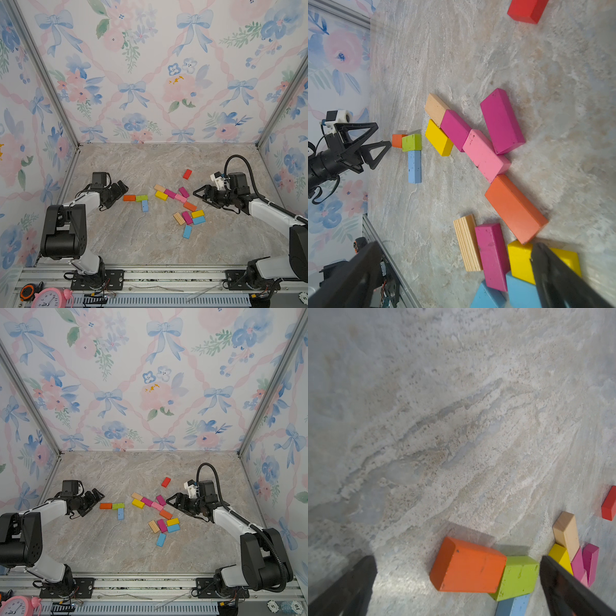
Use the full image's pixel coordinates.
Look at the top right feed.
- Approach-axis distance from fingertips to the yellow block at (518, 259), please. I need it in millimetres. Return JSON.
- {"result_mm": 44}
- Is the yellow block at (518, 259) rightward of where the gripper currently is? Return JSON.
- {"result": true}
